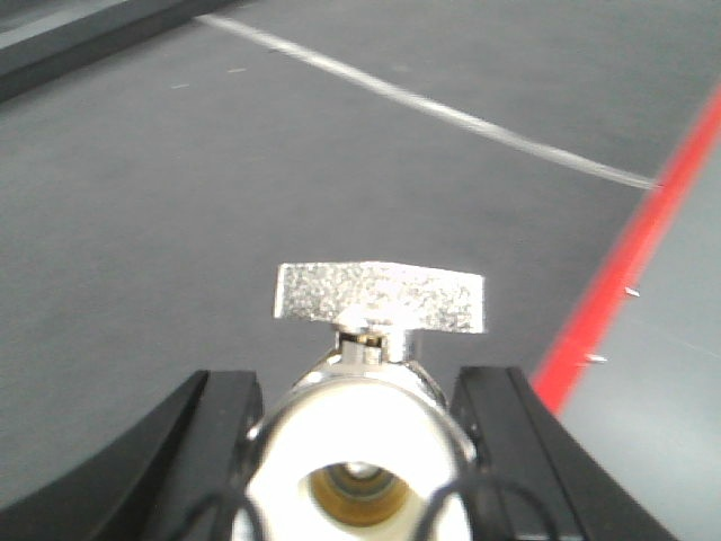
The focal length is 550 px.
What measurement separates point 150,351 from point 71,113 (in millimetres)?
497

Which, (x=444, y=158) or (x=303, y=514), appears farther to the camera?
(x=444, y=158)

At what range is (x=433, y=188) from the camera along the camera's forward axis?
0.735m

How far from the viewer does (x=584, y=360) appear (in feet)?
1.635

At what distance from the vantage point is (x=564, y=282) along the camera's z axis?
0.619 meters

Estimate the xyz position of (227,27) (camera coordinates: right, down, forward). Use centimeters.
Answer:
(-22.8, -42.1, 107.8)

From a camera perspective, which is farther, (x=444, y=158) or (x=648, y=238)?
(x=444, y=158)

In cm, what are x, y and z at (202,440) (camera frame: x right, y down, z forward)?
(-2.4, 3.3, 9.4)

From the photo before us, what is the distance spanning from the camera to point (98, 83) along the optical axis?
932 millimetres

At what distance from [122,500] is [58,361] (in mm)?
545

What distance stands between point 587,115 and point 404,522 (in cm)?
85.6

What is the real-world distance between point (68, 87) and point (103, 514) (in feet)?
3.276

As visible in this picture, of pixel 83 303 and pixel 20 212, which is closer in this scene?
pixel 83 303

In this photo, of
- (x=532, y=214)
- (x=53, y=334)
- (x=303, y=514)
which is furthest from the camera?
(x=532, y=214)

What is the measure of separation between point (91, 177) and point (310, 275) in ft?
2.322

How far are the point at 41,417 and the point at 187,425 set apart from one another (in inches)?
19.48

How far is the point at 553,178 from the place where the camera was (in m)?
0.746

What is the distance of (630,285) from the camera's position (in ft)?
1.841

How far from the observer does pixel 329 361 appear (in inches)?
5.31

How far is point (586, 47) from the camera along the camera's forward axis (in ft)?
3.273

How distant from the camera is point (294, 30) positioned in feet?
3.499

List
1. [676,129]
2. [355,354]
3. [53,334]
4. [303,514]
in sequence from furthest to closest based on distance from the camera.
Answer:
[676,129] > [53,334] > [355,354] > [303,514]

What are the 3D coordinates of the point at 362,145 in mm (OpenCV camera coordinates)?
(25, -144, 805)
